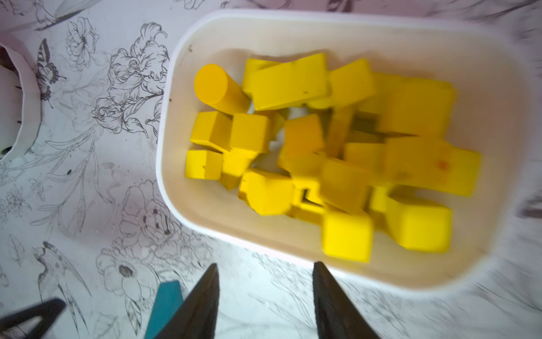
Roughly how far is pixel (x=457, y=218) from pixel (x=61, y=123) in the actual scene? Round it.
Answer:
Close to 45 cm.
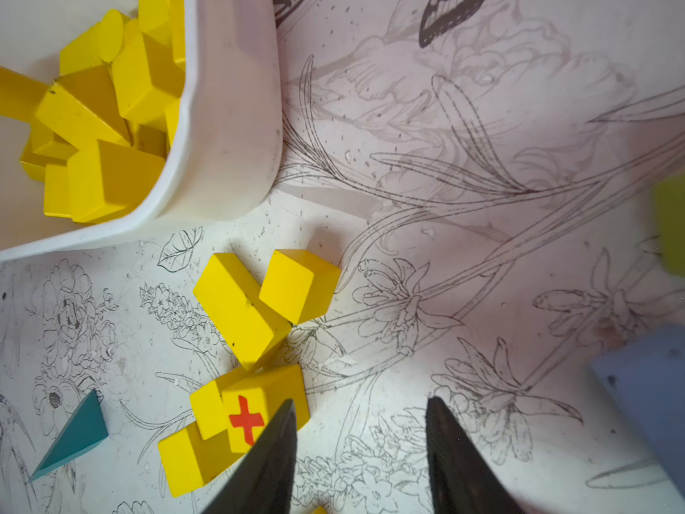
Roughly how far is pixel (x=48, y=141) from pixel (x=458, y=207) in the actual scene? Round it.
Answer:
Close to 25 cm.
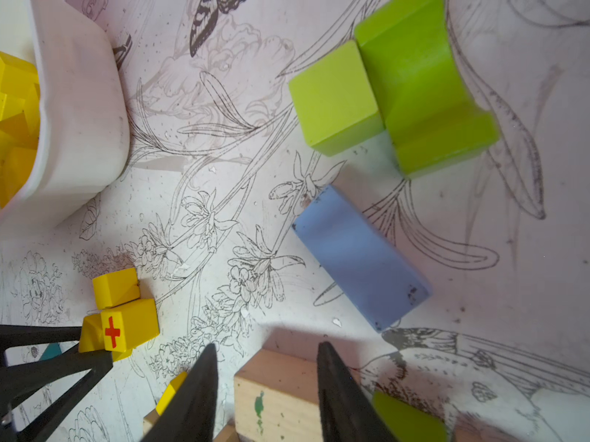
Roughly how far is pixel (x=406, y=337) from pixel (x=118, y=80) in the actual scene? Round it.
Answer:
Close to 27 cm.
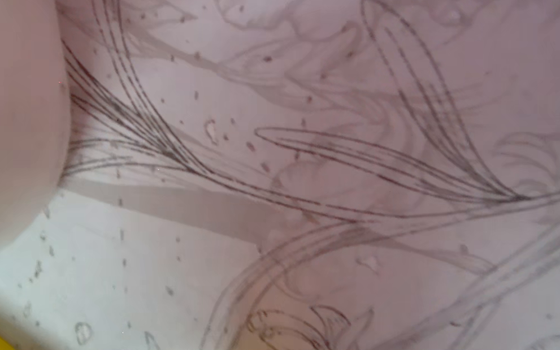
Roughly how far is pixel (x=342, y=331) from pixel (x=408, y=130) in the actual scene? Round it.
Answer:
Close to 5 cm.
